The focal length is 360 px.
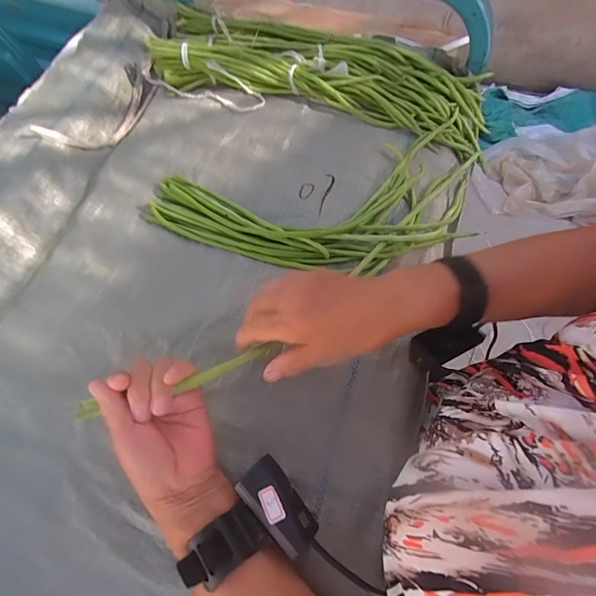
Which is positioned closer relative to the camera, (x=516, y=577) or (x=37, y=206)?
(x=516, y=577)

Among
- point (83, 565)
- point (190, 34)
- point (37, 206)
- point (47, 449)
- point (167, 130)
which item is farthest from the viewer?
point (190, 34)

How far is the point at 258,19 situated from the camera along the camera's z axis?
589mm

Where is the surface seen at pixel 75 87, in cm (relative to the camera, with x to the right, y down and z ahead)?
(-32.5, -30.7, 52.8)

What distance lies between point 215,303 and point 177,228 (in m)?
0.12

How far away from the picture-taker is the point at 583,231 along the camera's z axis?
0.994ft

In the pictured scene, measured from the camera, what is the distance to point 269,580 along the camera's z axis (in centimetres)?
26.3

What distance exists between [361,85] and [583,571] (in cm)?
56.0

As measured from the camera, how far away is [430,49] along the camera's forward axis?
57.4 cm

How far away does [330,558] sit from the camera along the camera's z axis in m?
0.28

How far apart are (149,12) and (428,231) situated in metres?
0.60

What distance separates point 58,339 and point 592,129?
87.39 inches

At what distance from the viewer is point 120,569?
0.988 ft

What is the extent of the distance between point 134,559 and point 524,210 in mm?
1764

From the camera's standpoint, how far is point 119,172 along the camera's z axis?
49.2cm

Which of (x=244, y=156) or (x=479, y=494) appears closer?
(x=479, y=494)

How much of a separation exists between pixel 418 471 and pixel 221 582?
160 mm

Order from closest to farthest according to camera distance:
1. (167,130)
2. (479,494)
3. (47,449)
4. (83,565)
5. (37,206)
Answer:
(479,494) → (83,565) → (47,449) → (37,206) → (167,130)

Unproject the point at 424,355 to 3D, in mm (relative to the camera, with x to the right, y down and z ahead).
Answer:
(114, 52, 326)

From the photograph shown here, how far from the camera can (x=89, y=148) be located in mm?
521

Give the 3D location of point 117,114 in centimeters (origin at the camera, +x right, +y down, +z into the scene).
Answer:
(-27.9, -28.4, 56.1)

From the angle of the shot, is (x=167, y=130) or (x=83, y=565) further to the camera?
(x=167, y=130)

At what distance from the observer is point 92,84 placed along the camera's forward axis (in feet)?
1.77
